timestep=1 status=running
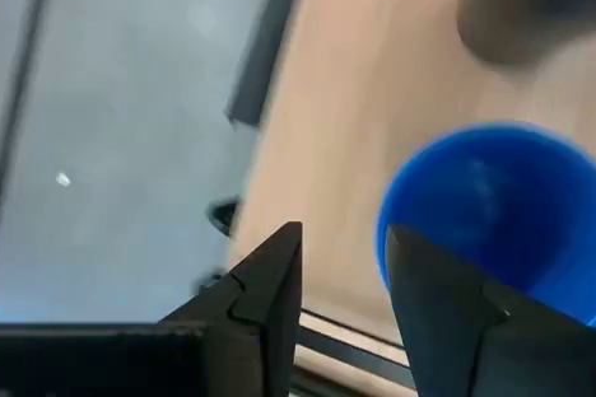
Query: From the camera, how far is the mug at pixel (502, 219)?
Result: 230 millimeters
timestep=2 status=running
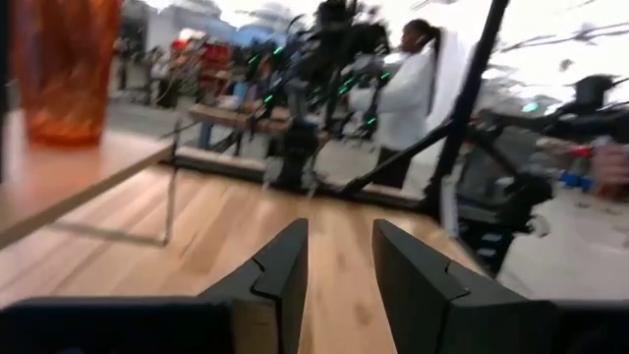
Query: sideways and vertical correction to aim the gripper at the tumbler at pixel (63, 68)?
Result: 238 millimeters left, 53 millimeters up
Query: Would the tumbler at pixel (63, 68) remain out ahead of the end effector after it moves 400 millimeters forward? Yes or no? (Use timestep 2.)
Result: No
